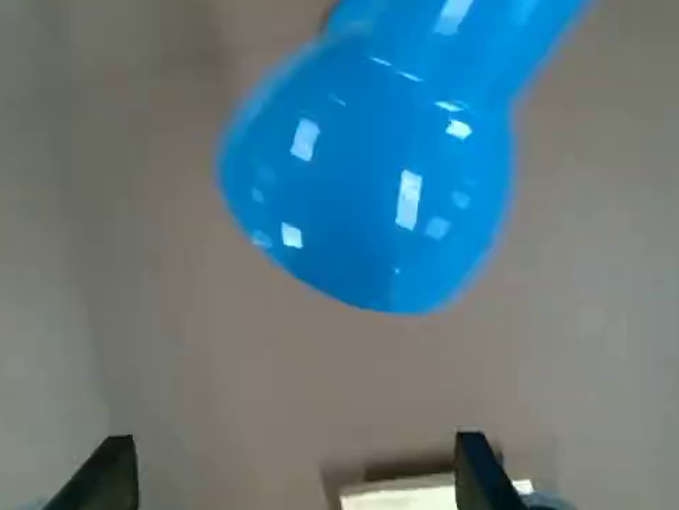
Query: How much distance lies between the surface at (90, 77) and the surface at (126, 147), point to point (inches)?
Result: About 2.8 in
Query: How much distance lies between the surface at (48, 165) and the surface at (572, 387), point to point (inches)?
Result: About 20.4 in
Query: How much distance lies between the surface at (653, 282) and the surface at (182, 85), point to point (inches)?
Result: About 17.6 in
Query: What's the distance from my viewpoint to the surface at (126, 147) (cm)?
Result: About 48.4 cm
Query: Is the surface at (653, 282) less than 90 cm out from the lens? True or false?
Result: True
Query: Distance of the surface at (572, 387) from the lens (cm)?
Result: About 48.8 cm
